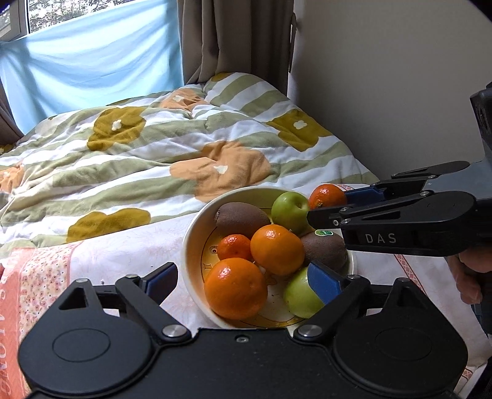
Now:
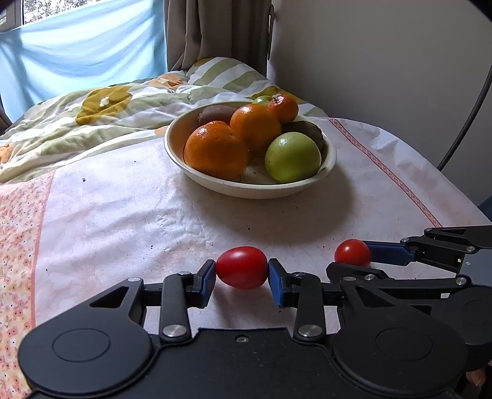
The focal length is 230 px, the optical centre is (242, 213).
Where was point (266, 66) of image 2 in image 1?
[287, 79]
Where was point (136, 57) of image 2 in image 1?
[151, 67]
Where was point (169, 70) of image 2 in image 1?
[185, 83]
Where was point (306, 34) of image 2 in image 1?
[331, 50]
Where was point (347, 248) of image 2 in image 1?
hidden
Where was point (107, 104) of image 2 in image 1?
[119, 128]
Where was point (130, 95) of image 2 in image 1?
[143, 120]
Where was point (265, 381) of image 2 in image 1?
on the gripper
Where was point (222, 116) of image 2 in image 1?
[243, 226]
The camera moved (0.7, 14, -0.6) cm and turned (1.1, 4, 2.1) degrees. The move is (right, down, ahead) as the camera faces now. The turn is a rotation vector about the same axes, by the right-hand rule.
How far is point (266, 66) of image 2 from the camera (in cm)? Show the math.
In image 1: (287, 79)
Lens distortion: too large to triangulate
Depth by eye ≈ 124.3 cm
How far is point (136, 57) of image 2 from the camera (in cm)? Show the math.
In image 1: (151, 67)
Lens distortion: too large to triangulate
Depth by eye ≈ 104.9 cm
